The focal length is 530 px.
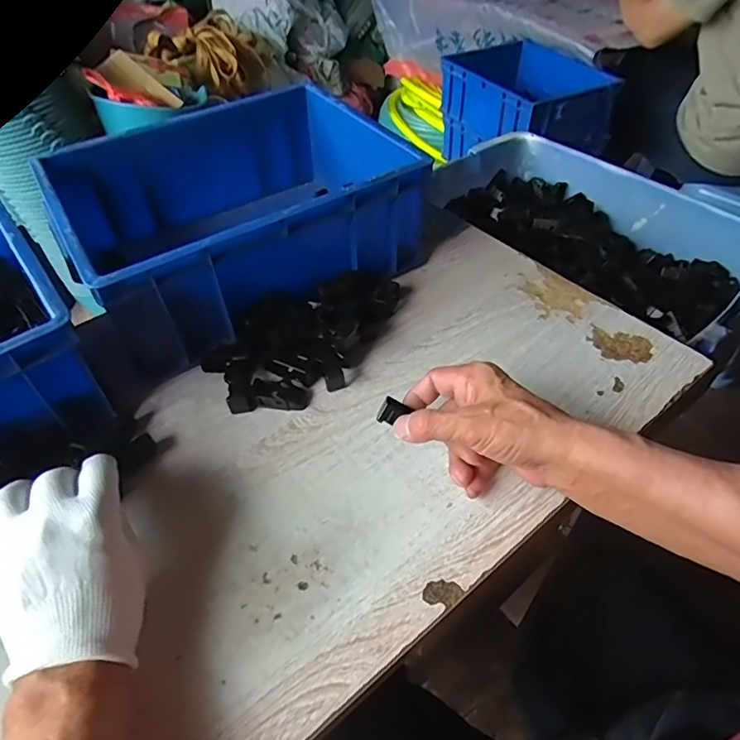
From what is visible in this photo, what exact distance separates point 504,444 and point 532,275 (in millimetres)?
292

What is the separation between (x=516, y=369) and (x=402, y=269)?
17.6 centimetres

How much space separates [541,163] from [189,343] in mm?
734

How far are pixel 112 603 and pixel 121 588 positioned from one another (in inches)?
0.40

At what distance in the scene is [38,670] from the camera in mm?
293

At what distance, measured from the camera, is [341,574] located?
1.240 ft

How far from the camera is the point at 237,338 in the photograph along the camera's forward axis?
0.51 metres

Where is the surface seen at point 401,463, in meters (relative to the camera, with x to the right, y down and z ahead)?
(0.027, 0.078, 0.438)

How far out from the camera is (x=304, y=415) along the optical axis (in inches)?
18.63

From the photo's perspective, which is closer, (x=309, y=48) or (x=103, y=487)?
(x=103, y=487)

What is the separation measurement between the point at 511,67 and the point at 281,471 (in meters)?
1.30

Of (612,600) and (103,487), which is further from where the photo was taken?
(612,600)

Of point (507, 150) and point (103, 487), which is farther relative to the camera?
point (507, 150)

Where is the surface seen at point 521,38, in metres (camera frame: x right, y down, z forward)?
(0.358, -0.780, 1.236)

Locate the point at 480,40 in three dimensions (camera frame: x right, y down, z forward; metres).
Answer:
(0.281, -0.840, 1.337)

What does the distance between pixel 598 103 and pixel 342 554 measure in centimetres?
113.2

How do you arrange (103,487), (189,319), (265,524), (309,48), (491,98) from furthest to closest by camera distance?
(309,48), (491,98), (189,319), (265,524), (103,487)

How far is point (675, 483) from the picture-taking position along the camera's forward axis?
32.0 centimetres

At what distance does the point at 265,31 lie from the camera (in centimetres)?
205.9

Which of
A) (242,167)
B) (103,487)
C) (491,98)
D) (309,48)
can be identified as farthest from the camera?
(309,48)

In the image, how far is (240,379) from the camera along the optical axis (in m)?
0.48

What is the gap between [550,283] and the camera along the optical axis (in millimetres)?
581

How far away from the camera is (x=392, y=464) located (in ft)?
1.44
